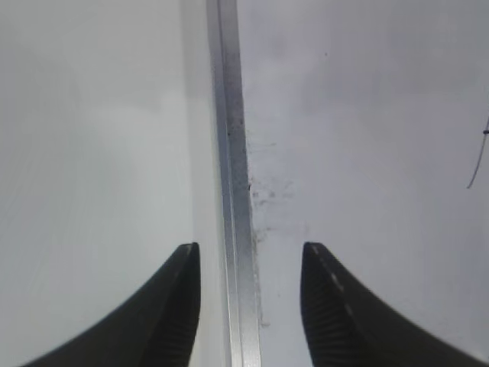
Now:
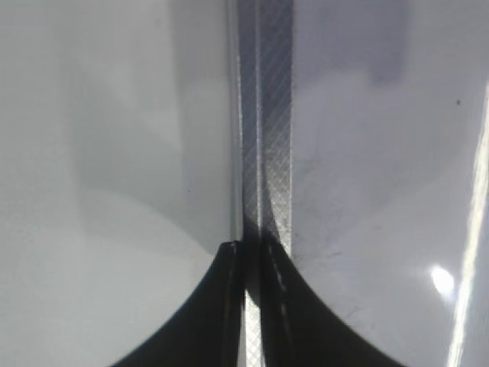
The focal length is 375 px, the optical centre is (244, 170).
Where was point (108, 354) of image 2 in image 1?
[140, 220]
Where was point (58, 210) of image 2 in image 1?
[121, 121]
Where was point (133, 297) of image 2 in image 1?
[158, 180]
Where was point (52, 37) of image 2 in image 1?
[127, 30]
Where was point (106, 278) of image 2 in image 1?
[143, 166]
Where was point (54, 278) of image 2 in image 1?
[114, 163]
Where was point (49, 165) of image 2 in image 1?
[119, 95]
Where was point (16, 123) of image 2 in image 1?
[105, 72]
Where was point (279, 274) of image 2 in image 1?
on the gripper
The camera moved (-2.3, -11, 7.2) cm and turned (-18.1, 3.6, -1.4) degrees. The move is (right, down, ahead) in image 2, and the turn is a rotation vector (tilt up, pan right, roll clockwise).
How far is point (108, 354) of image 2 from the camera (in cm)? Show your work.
In image 1: (140, 220)
Lens distortion: small
Without the rotation = (140, 220) rotated by (18.1, -3.6, 1.4) degrees = (113, 97)
Parallax in y = 97 - 354 = -257 px
Pixels from centre = 97 - 170 = -73 px
Depth = (focal length * move down - pixels from centre * move ahead) / parallax = (375 * (-11) - (-73) * 7.2) / (-257) = (-4125 - (-525.6)) / (-257) = -3599.4 / (-257) = 14.0 cm
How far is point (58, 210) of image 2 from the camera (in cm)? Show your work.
In image 1: (121, 121)
Lens distortion: small
Without the rotation = (121, 121) rotated by (18.1, -3.6, 1.4) degrees = (83, -16)
Parallax in y = -16 - 210 = -226 px
Pixels from centre = -16 - 170 = -186 px
Depth = (focal length * move down - pixels from centre * move ahead) / parallax = (375 * (-11) - (-186) * 7.2) / (-226) = (-4125 - (-1339.2)) / (-226) = -2785.8 / (-226) = 12.3 cm
